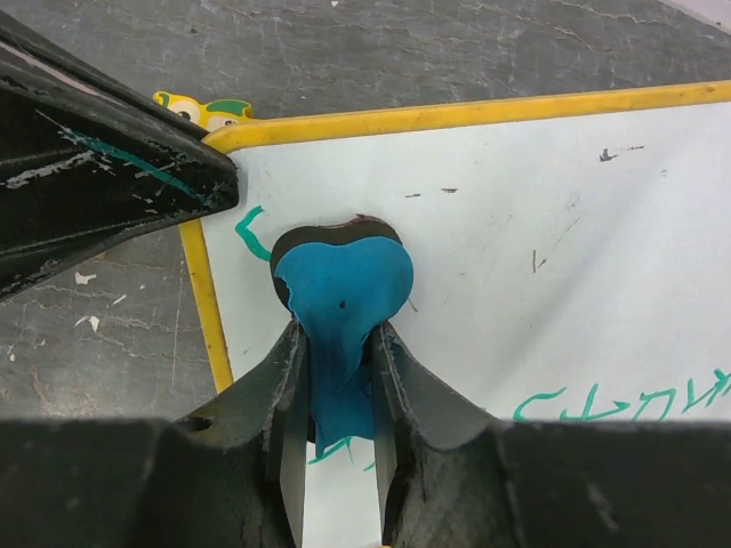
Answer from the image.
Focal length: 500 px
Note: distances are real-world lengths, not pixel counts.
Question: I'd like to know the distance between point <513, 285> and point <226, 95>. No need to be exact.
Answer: 8 inches

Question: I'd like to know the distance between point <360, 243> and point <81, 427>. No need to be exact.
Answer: 4 inches

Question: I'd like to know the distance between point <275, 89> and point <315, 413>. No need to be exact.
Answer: 9 inches

